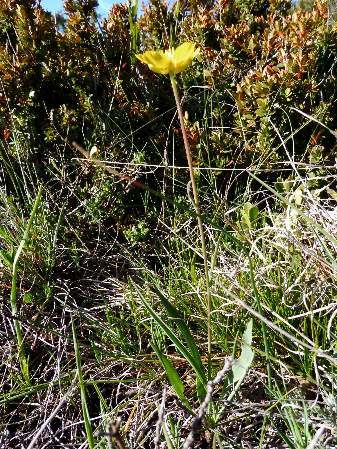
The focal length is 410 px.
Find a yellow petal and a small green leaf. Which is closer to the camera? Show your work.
Yellow petal: pixel (155, 61), depth ≈ 18.4 cm
Small green leaf: pixel (171, 375), depth ≈ 20.8 cm
Comparison: 18.4 < 20.8
Answer: yellow petal
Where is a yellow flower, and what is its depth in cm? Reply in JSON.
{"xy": [170, 59], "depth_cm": 18.4}
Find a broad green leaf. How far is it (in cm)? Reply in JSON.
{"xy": [170, 335], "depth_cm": 20.8}
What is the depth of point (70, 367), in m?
0.282
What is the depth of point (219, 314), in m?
0.282
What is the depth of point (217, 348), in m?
0.280
